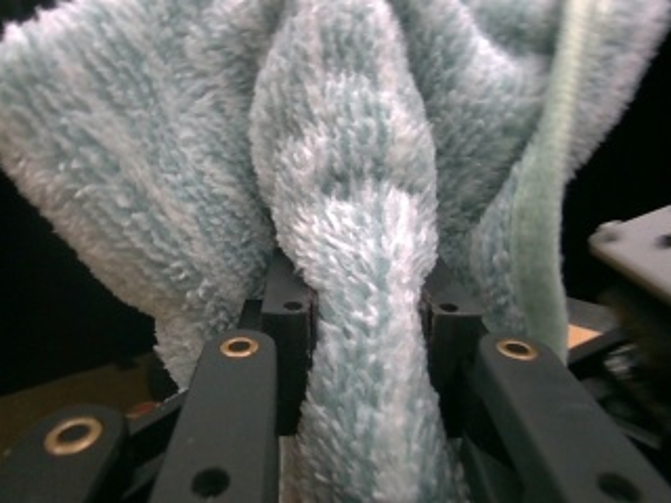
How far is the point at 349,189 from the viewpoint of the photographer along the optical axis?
0.278 ft

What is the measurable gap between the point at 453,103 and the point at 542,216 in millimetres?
28

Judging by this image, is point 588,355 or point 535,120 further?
point 588,355

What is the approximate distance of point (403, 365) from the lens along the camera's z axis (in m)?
0.077

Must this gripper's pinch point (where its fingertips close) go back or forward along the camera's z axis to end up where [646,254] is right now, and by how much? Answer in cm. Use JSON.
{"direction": "forward", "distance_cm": 2.3}

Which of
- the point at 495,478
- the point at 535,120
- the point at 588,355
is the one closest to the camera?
the point at 495,478

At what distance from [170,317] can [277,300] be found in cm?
4.2

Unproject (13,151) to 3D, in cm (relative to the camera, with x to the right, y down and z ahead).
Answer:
(-6.1, -1.9, 8.2)

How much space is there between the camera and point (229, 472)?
0.158 ft

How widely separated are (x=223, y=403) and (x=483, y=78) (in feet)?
0.243

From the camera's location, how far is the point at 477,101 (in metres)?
0.089

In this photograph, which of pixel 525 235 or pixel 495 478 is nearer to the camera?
pixel 495 478

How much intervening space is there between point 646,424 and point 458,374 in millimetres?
118

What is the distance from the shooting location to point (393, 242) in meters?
0.084

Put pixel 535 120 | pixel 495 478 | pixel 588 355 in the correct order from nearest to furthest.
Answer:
pixel 495 478
pixel 535 120
pixel 588 355

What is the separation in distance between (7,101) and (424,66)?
7.8 centimetres

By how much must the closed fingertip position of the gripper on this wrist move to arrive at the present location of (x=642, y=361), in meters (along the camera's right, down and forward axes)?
(0.103, 0.030, 0.049)

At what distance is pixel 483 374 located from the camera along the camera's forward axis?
0.230 ft

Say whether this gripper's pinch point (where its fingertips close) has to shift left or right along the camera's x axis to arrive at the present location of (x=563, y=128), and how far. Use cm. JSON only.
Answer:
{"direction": "right", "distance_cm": 3.9}

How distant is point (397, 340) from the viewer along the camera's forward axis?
0.257 feet

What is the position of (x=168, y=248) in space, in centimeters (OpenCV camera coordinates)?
(-3.6, -0.1, 9.6)

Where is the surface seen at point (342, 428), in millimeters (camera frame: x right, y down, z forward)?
(1, 29, 75)

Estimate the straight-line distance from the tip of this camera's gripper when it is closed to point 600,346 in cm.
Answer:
11.9

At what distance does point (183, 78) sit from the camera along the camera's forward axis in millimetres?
91

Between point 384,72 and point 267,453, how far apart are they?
66 mm

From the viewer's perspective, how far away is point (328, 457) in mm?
75
